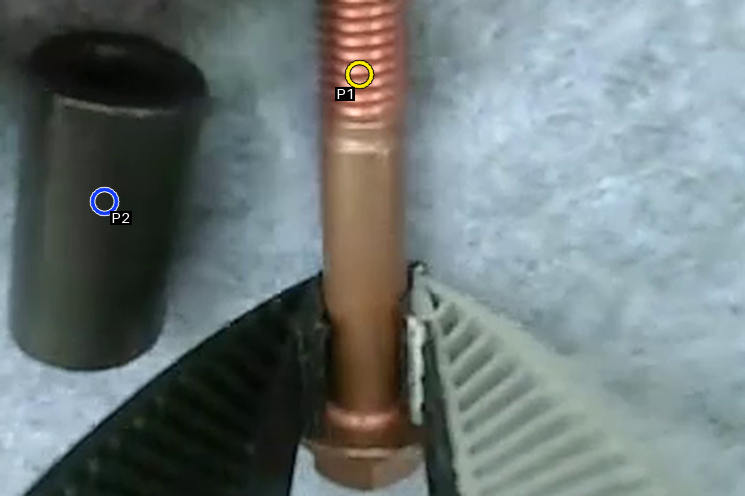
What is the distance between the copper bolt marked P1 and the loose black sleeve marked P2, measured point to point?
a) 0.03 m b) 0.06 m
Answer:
a)
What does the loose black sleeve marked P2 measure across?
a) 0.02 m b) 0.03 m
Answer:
a)
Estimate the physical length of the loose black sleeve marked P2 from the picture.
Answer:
0.04 m
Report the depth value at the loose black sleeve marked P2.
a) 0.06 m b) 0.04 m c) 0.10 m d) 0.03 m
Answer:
c)
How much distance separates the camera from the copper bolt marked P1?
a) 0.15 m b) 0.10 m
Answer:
b)
